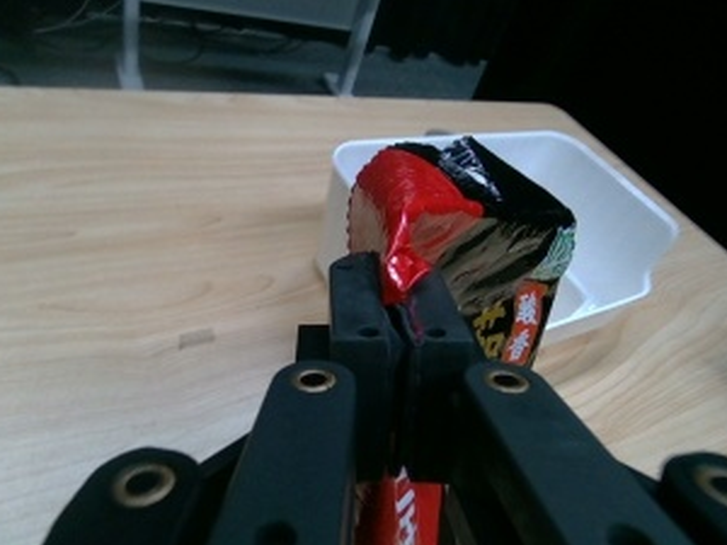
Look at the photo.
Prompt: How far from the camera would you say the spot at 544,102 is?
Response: Estimated at 57.8 in.

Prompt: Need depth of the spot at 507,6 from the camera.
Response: Approximately 98.6 in.

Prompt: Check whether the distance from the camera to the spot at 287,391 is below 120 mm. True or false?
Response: True.

